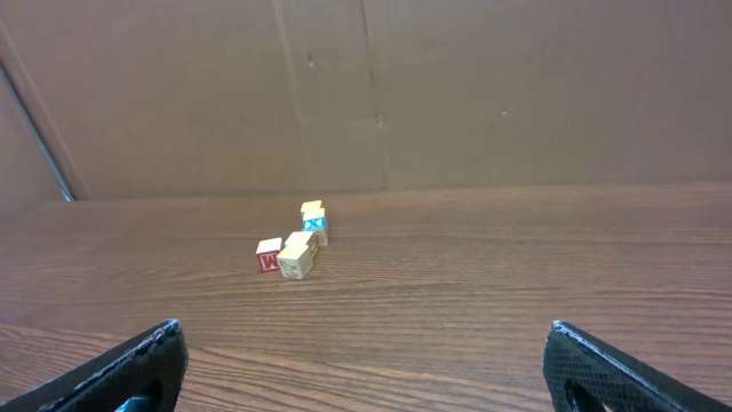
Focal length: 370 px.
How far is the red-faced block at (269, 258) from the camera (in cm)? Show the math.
True size ≈ 4.1 cm
Endpoints: (269, 239), (269, 271)
Apparent size = 271 - 239 = 32 px
Distance from the camera = focal length × true size / apparent size = 370 × 4.1 / 32 = 47.4 cm
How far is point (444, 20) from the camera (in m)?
0.510
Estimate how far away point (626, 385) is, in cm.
6.6
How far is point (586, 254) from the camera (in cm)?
40.3
